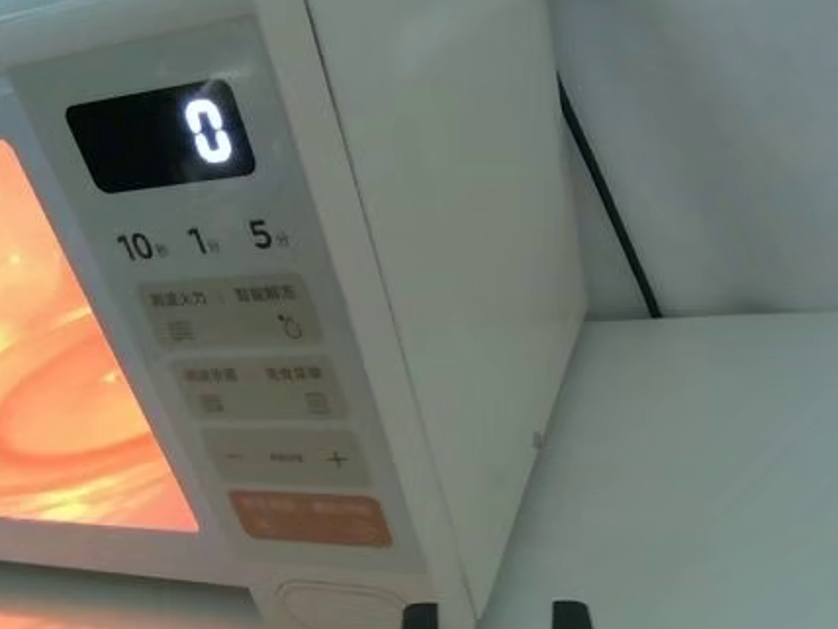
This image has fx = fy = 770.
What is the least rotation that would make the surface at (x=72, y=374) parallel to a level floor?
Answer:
approx. 6 degrees
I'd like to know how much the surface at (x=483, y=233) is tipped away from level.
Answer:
approx. 89 degrees
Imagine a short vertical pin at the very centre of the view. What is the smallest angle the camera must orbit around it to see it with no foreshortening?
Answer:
approx. 24 degrees
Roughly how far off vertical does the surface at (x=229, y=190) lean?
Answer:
approx. 1 degree
